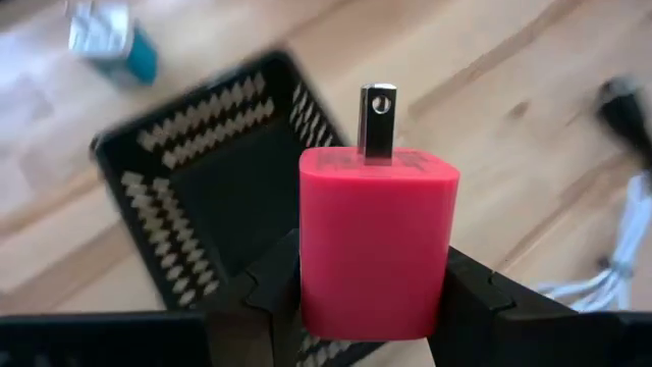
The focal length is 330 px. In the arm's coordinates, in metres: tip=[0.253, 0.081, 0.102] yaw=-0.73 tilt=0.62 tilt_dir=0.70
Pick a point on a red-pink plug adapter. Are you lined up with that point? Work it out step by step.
Red-pink plug adapter: at (378, 245)
Where the gripper would land if it went straight down: (359, 245)
Error right in the image: about -0.002 m
Error up in the image: about -0.003 m
Image right, in the arm's axes = (cos(yaw), sin(yaw)) = (cos(-0.73), sin(-0.73)) = (0.745, -0.667)
Image up, in the arm's axes = (-sin(yaw), cos(yaw)) = (0.667, 0.745)
Move = error right * image right + error up * image up = -0.002 * (0.745, -0.667) + (-0.003) * (0.667, 0.745) = (-0.003, -0.001) m
Target = tip + move = (0.253, 0.081) + (-0.003, -0.001) = (0.250, 0.080) m
Distance to move = sqrt((-0.003)^2 + (-0.001)^2) = 0.003 m
Lined up (within 0.02 m)? 0.003 < 0.02, so yes
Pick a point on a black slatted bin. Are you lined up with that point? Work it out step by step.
Black slatted bin: at (219, 194)
Where the gripper would land if it went straight down: (359, 245)
Error right in the image: about -0.081 m
Error up in the image: about 0.052 m
Image right, in the arm's axes = (cos(yaw), sin(yaw)) = (cos(-0.73), sin(-0.73)) = (0.745, -0.667)
Image up, in the arm's axes = (-sin(yaw), cos(yaw)) = (0.667, 0.745)
Move = error right * image right + error up * image up = -0.081 * (0.745, -0.667) + 0.052 * (0.667, 0.745) = (-0.026, 0.093) m
Target = tip + move = (0.253, 0.081) + (-0.026, 0.093) = (0.227, 0.174) m
Distance to move = sqrt((-0.026)^2 + 0.093^2) = 0.097 m
Lined up (within 0.02 m)? 0.097 >= 0.02, so no
